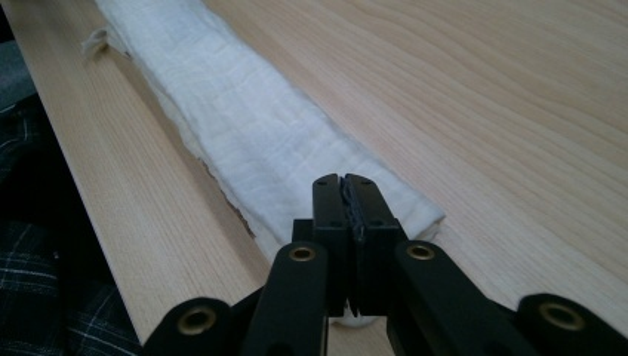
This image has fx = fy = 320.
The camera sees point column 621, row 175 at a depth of 156 mm.
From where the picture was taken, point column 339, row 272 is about 76 mm away.
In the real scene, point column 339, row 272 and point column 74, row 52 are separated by 283 mm, point to point.
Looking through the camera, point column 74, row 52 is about 248 mm away.
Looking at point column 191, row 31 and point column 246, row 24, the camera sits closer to point column 191, row 31.
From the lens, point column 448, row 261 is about 66 mm away.
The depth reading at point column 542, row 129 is 172 mm.
